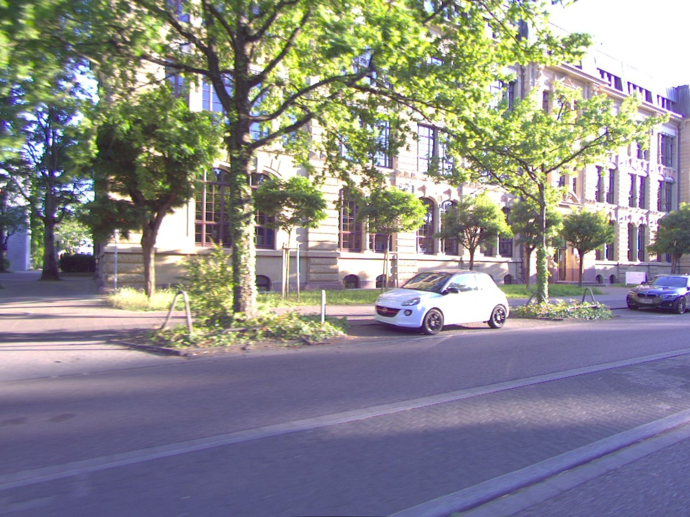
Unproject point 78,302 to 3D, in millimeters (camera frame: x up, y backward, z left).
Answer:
(-1340, -13314, 8449)

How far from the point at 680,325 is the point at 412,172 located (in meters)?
17.0

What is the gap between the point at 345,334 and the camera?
29.2 feet

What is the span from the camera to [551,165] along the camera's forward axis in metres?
16.0

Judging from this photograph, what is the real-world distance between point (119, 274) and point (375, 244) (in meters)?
14.7

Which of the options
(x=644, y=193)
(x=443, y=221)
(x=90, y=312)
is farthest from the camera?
(x=644, y=193)

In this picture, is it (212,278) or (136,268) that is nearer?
(212,278)

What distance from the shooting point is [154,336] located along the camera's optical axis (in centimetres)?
787

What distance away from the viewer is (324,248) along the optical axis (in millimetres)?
21941

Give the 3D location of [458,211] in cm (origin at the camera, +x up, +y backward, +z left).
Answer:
(235, -2234, -594)

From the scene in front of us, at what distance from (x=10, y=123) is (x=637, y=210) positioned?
48.4 m

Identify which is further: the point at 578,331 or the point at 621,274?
the point at 621,274

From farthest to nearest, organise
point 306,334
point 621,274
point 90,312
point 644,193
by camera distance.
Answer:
point 644,193 > point 621,274 > point 90,312 > point 306,334

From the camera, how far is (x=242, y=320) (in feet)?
28.7

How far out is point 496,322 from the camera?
11.1 m

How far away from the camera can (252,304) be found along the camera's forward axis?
29.5 ft

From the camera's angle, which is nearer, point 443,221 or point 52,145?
point 443,221

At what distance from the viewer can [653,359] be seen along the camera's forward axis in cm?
694

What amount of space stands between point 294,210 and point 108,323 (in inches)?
357

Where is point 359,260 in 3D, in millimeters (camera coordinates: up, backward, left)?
(-141, -24310, -785)

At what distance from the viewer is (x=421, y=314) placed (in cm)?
975

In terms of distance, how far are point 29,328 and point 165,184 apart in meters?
6.45

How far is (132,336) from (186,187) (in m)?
6.29
